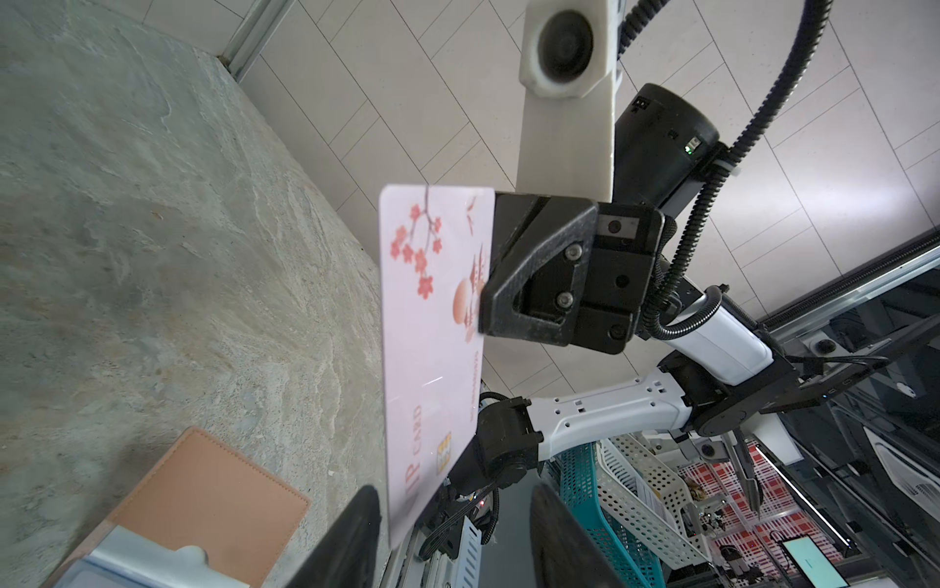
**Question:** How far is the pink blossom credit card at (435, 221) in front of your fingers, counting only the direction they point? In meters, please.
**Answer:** 0.014

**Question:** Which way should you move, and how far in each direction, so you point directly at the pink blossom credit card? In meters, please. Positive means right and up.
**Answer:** -0.005, 0.070

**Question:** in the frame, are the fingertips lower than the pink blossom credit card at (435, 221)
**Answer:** yes

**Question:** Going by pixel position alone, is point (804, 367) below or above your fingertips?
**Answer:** above

